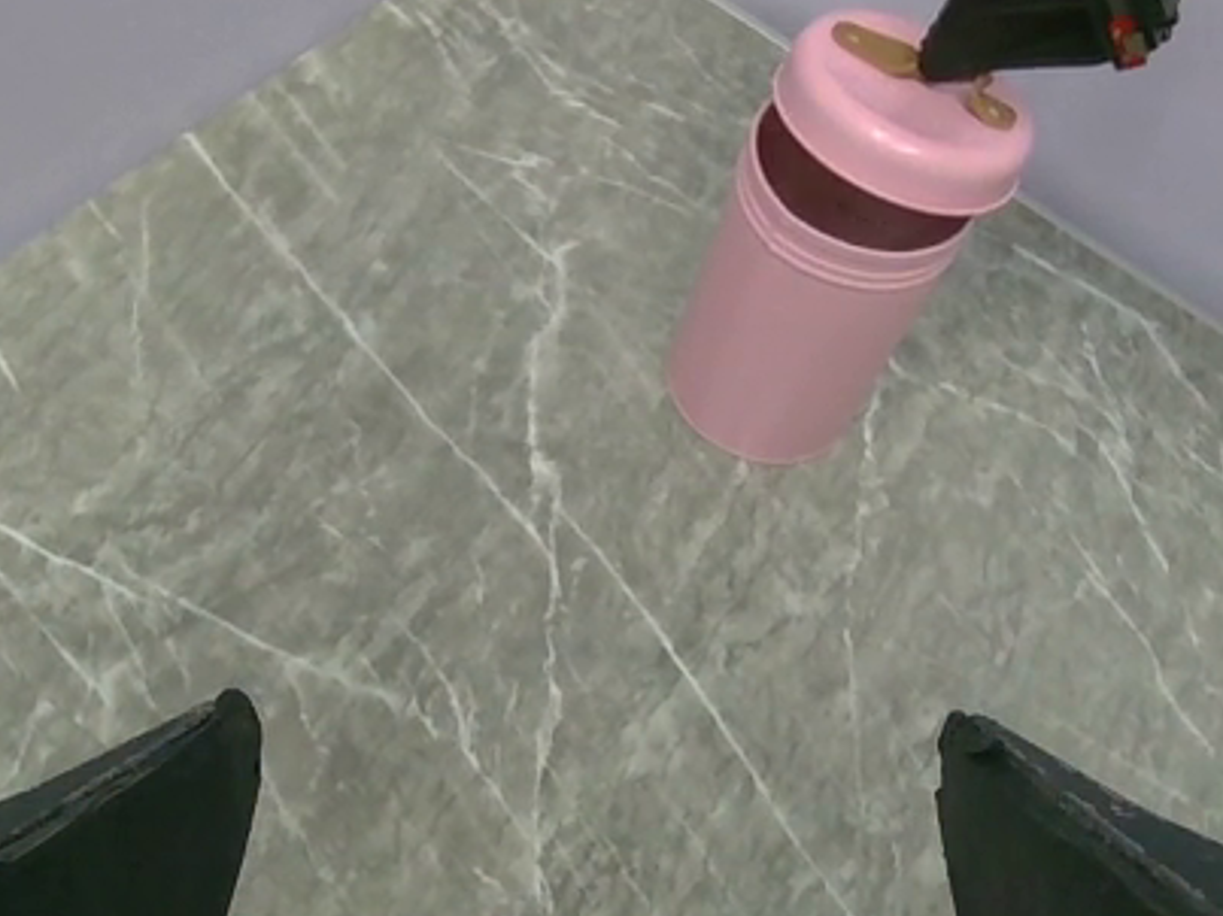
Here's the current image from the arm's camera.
how wide the pink cylindrical lunch box is?
A. 9.1 inches
B. 2.5 inches
C. 3.9 inches
D. 5.9 inches
C.
Camera-to-pink cylindrical lunch box range?
A. 11.8 inches
B. 18.0 inches
C. 7.7 inches
B.
